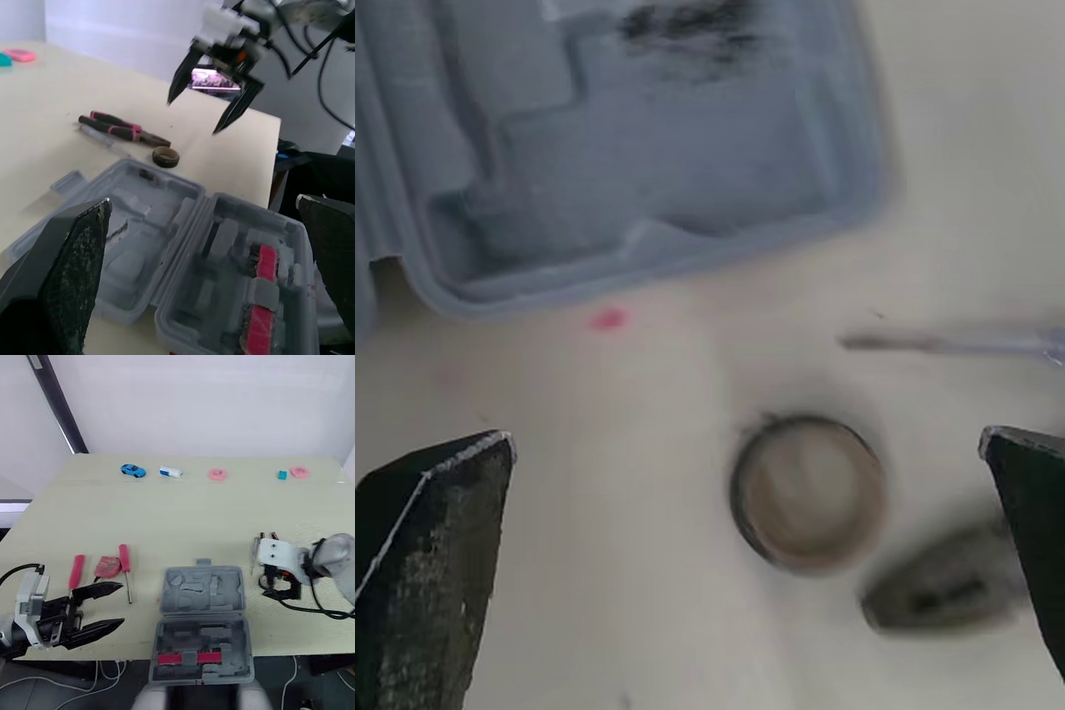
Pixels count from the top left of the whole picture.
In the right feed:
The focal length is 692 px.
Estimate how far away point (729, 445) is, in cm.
17.5
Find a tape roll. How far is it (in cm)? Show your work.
Pixel: (808, 491)
Edges: (729, 494), (885, 494)
Apparent size = 885 - 729 = 156 px
Real size ≈ 4.2 cm
Distance = focal length * real size / apparent size = 692 * 4.2 / 156 = 18.6 cm
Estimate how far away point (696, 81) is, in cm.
16.4
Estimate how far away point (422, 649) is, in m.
0.07
